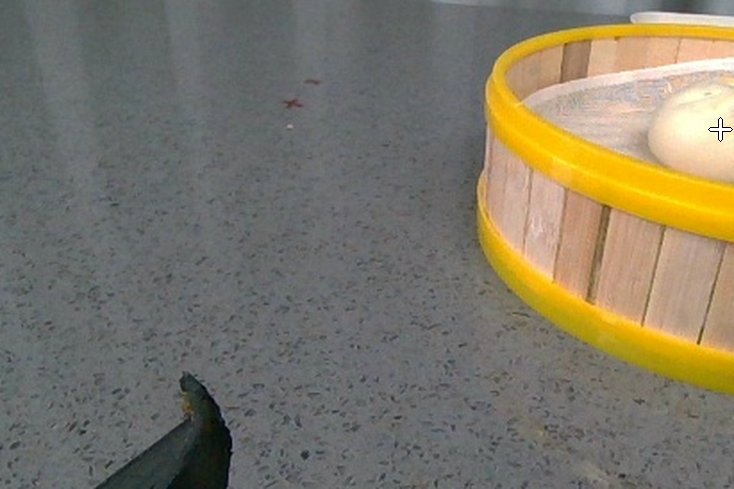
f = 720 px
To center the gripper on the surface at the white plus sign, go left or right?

right

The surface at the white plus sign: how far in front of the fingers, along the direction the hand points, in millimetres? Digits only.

203

